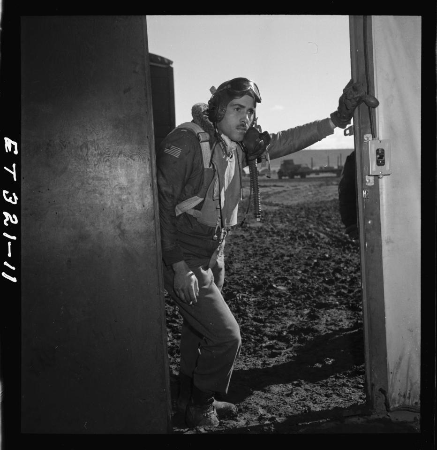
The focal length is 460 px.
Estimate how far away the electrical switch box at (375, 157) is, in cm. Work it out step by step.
Opposite edges: (378, 139), (378, 176)
Physical size ≈ 20.3 cm
Size in the image = 176 − 139 = 37 px
Distance = focal length × physical size / size in the image = 460 × 20.3 / 37 = 252.4 cm
